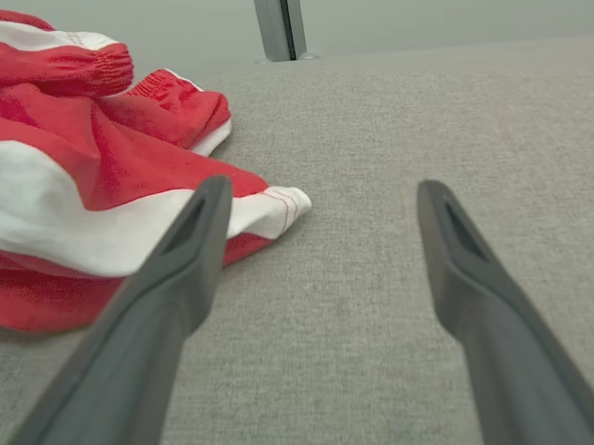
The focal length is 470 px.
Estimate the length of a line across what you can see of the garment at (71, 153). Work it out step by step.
Real span ≈ 12.3 cm
Endpoints: (67, 31), (78, 327)
Span in the image = sqrt((78 - 67)^2 + (327 - 31)^2) = 296 px
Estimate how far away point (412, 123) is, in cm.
28.8
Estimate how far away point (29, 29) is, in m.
0.187
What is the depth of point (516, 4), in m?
0.630
